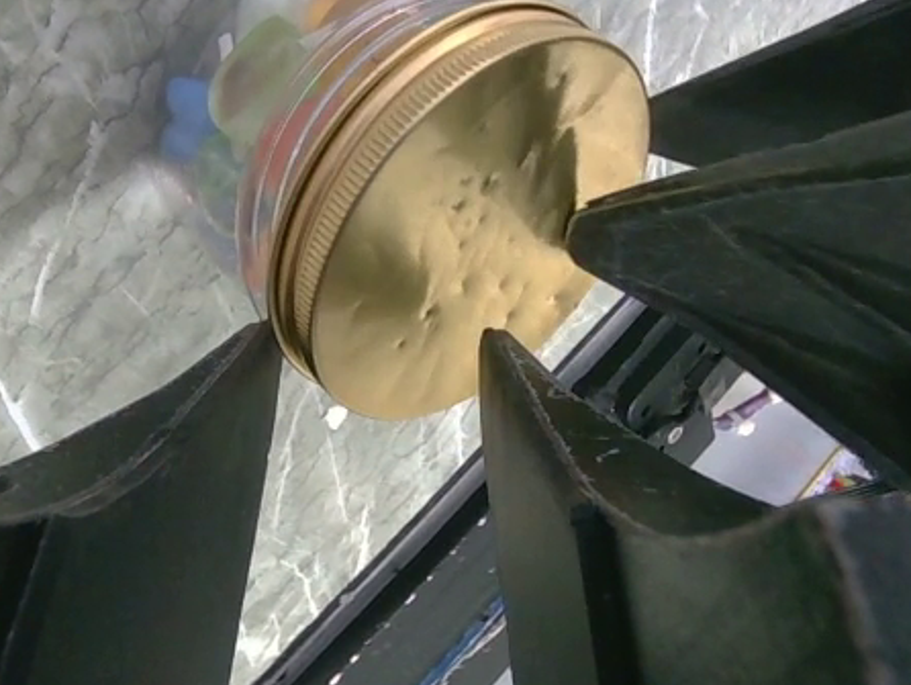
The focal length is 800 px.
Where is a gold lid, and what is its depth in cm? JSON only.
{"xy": [421, 240], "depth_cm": 13.4}
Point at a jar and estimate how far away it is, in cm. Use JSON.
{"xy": [391, 133], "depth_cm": 12.0}
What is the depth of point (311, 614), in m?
0.285
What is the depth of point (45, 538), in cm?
5.6
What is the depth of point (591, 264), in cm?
15.5
